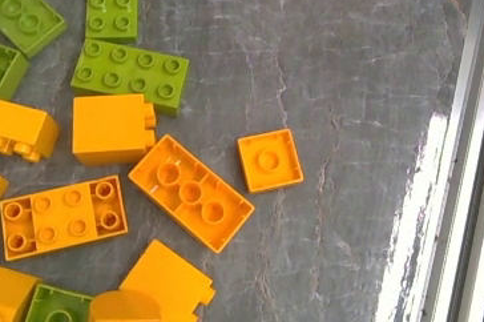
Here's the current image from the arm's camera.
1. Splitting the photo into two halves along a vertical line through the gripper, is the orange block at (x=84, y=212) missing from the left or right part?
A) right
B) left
A
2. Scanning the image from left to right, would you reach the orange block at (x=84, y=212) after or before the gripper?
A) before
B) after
A
